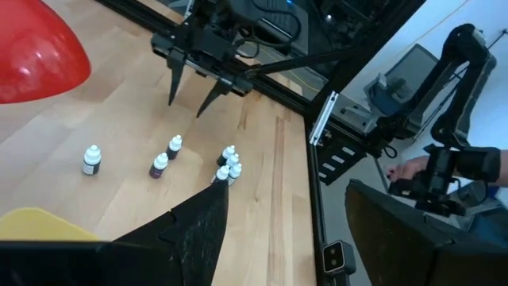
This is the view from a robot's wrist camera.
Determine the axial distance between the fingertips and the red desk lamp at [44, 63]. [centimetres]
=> around 10.2 centimetres
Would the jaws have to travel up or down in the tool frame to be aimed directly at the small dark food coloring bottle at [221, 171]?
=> down
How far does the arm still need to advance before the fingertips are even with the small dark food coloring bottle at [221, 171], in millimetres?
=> around 273 millimetres
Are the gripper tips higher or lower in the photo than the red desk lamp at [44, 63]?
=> lower
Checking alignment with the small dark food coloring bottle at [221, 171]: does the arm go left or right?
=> left
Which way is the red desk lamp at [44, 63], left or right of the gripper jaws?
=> left
